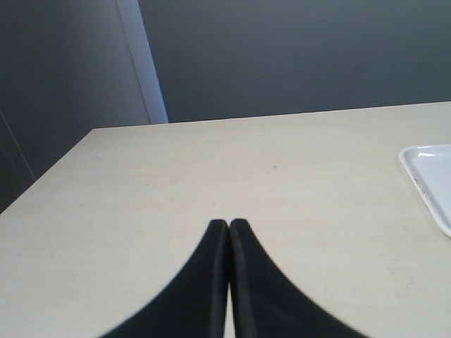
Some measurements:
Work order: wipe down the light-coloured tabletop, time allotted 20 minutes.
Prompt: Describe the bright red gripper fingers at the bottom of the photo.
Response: The gripper fingers at the bottom are black, not bright red.

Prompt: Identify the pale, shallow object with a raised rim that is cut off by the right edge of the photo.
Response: It looks like a white tray.

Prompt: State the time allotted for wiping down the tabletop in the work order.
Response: The work order allots 20 minutes for wiping down the tabletop.

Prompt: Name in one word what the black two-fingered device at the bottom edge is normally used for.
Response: Gripping

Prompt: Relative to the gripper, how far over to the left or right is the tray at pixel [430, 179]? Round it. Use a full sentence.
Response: To be in line with the tray at pixel [430, 179], the fingertips should slide 0.26 m to the right.

